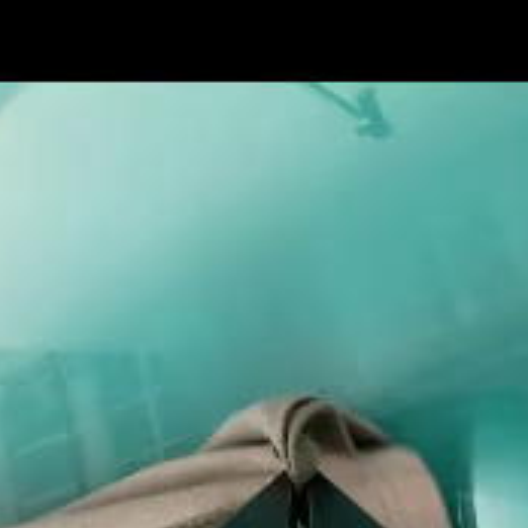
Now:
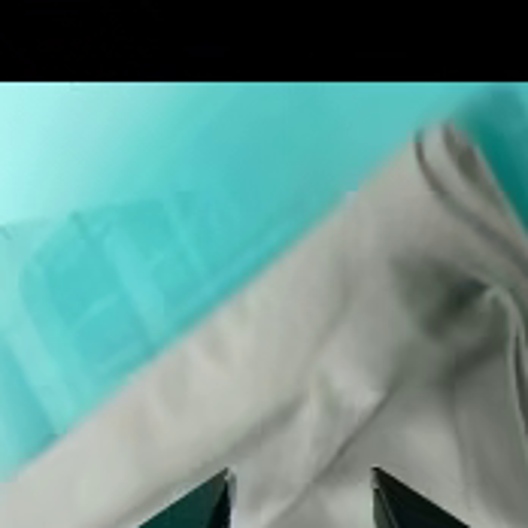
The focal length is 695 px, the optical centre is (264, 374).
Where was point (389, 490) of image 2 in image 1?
on the gripper
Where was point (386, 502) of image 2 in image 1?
on the gripper
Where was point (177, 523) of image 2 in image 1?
on the gripper
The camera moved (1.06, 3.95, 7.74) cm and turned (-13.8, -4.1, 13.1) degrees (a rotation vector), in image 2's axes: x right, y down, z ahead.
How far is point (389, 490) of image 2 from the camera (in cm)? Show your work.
Match in image 1: it moves with the camera, so can't triangulate
Estimated depth: about 15.0 cm
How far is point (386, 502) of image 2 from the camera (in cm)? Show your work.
Match in image 1: it moves with the camera, so can't triangulate
Estimated depth: about 14.5 cm
